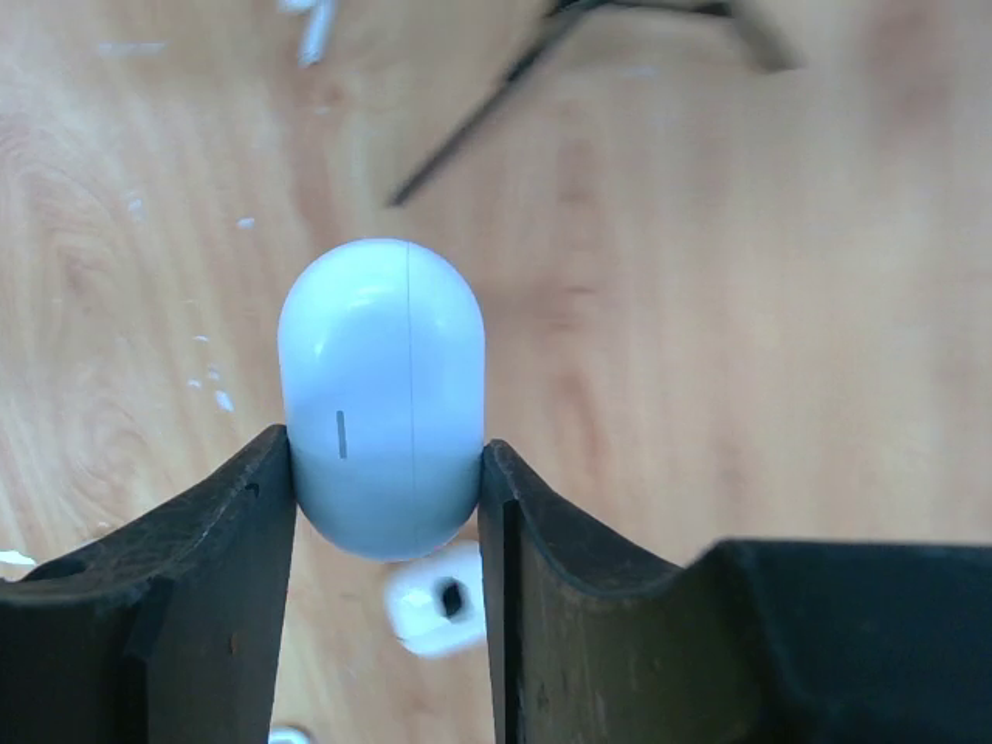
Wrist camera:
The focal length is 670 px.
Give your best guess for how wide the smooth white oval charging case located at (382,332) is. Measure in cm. 3.9
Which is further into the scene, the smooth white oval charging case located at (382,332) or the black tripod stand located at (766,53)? black tripod stand
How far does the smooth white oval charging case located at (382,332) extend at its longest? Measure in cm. 6.7
